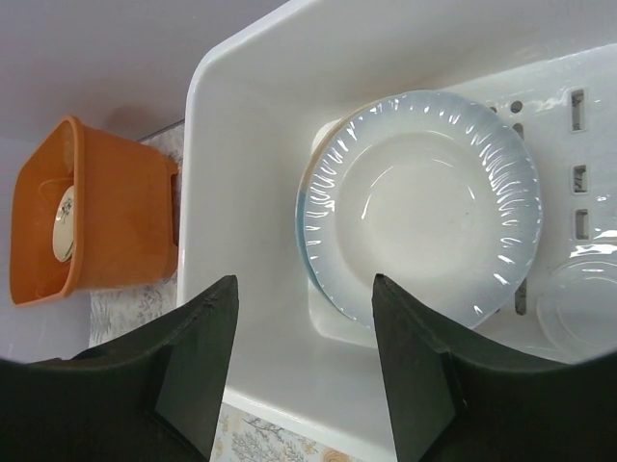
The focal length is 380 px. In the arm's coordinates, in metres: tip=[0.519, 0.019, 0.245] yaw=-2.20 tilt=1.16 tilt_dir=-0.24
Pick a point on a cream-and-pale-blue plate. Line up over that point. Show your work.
Cream-and-pale-blue plate: at (424, 206)
Where the gripper would land: (457, 285)
Error right in the image: about -0.027 m
Error up in the image: about 0.063 m
Image right, in the arm's axes = (cos(yaw), sin(yaw)) = (cos(-2.20), sin(-2.20)) = (-0.589, -0.808)
Image up, in the arm's axes = (-sin(yaw), cos(yaw)) = (0.808, -0.589)
Move = error right * image right + error up * image up = -0.027 * (-0.589, -0.808) + 0.063 * (0.808, -0.589) = (0.067, -0.015) m
Target = tip + move = (0.519, 0.019) + (0.067, -0.015) = (0.586, 0.004) m
Distance to move = sqrt(0.067^2 + (-0.015)^2) = 0.069 m
Already lined up (within 0.02 m)? 0.069 >= 0.02, so no
